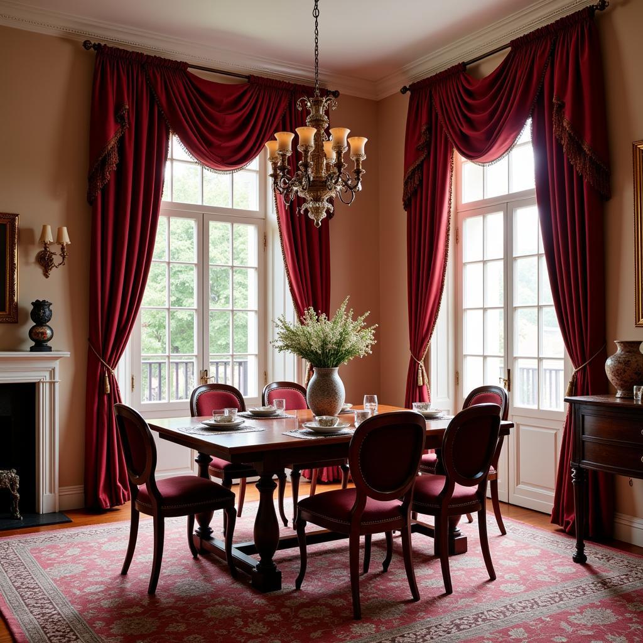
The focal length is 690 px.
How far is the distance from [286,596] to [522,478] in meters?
2.52

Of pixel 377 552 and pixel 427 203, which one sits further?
pixel 427 203

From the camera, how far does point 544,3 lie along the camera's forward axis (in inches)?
193

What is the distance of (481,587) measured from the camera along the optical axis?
11.7 feet

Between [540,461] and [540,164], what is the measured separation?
2.17m

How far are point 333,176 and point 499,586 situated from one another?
2.40 meters

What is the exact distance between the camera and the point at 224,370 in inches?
238

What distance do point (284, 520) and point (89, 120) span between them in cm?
335

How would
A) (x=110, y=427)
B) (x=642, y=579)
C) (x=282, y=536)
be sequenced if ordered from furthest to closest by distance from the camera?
(x=110, y=427)
(x=282, y=536)
(x=642, y=579)

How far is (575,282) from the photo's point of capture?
4613mm

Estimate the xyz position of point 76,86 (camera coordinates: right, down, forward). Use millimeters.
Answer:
(-1868, -1792, 5277)

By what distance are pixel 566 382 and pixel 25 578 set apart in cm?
367

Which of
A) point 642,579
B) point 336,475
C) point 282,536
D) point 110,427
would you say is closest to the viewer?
point 642,579

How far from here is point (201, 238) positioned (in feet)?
19.5

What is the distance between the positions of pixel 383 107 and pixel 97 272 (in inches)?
126

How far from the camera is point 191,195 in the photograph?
5.94m

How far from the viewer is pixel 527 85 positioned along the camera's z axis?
5.00 m

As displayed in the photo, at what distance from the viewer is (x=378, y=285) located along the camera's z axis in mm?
6742

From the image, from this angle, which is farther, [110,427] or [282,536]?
[110,427]

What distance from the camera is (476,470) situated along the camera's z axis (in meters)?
3.62

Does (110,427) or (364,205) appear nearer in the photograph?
(110,427)

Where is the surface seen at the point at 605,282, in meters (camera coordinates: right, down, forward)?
(1.87, -0.25, 4.56)

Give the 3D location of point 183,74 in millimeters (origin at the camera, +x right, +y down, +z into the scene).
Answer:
(-1129, -2015, 5648)
